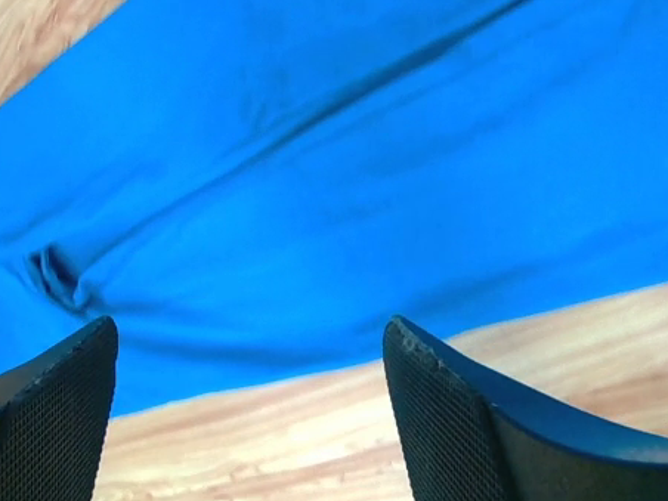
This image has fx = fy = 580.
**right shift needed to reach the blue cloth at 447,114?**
yes

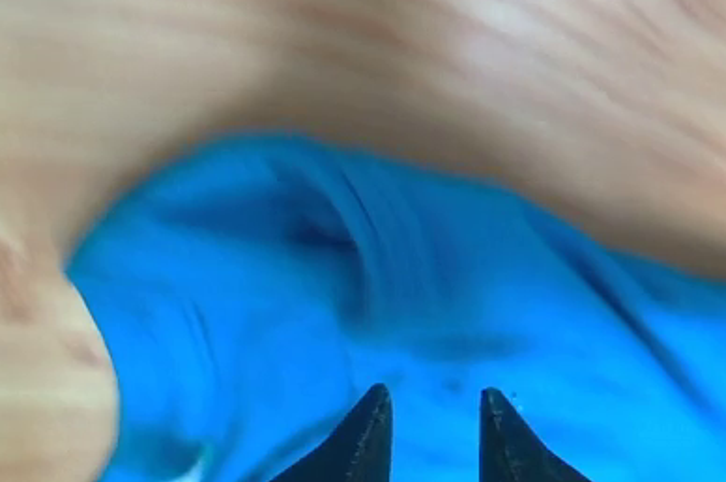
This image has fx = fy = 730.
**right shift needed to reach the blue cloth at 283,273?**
no

